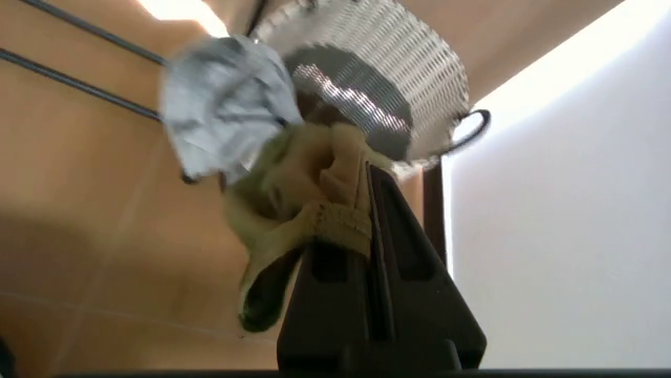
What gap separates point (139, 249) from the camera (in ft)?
2.12

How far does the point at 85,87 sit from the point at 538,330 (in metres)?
1.08

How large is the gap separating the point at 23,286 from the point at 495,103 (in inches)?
45.48

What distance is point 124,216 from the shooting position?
25.65 inches

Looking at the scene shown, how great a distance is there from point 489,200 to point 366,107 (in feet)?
1.40

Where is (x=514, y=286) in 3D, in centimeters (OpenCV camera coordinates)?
(43.0, 22.6, 81.2)

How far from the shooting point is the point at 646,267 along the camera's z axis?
2.038ft

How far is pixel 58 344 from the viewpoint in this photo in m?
0.55

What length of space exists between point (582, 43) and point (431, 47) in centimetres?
40.6

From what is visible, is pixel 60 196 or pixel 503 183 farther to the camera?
pixel 503 183

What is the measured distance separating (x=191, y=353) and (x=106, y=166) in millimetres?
397

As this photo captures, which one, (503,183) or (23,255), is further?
(503,183)

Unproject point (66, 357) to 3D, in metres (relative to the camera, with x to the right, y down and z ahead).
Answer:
(-0.437, 0.270, 0.549)

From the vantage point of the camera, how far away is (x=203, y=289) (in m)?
0.69

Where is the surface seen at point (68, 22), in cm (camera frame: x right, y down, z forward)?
(-56.7, -36.0, 71.4)

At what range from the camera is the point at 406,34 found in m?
0.74

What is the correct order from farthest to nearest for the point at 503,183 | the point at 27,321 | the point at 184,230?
the point at 503,183 → the point at 184,230 → the point at 27,321

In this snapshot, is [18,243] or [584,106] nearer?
[18,243]

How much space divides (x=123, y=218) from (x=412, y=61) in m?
0.69

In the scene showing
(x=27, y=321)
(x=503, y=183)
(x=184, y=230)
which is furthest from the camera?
(x=503, y=183)

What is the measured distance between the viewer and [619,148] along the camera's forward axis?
28.03 inches

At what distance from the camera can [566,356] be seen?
68.1 centimetres

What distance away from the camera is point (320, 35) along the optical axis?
75.2 centimetres
